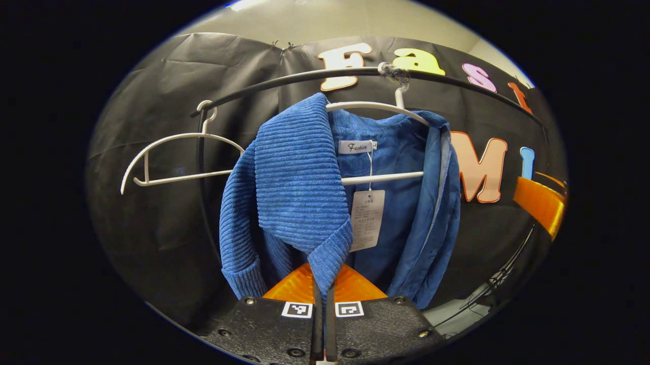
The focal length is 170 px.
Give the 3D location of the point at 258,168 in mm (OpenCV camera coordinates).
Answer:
(-40, -11, 92)

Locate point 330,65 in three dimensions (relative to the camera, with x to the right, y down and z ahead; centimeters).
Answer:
(2.6, -64.0, 56.5)

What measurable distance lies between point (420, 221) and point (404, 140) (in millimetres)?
120

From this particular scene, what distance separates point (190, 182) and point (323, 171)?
469mm

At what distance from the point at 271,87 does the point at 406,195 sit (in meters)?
0.263

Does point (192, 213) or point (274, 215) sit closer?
point (274, 215)

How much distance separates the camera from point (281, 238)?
0.087 m

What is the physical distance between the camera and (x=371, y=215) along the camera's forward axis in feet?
0.584

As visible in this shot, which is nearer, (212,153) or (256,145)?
(256,145)

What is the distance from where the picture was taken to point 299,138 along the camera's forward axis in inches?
3.51

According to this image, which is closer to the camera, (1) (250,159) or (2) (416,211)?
(1) (250,159)

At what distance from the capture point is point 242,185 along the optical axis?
10.1cm

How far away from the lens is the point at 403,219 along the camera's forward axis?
0.639 ft

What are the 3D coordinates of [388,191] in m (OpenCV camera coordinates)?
(0.074, 0.009, 0.180)

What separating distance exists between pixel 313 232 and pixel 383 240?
151mm

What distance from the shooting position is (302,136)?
8.9 centimetres

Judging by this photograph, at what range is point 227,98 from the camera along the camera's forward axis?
20.8 cm

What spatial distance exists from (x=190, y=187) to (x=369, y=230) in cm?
47.7

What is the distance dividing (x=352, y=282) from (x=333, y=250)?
3.5 centimetres

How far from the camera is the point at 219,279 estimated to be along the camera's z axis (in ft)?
1.353

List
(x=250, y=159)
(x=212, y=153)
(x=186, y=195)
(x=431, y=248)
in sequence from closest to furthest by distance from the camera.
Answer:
(x=250, y=159) → (x=431, y=248) → (x=186, y=195) → (x=212, y=153)

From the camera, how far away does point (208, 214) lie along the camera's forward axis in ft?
0.897

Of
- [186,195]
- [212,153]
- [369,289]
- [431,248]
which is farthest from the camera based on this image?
[212,153]
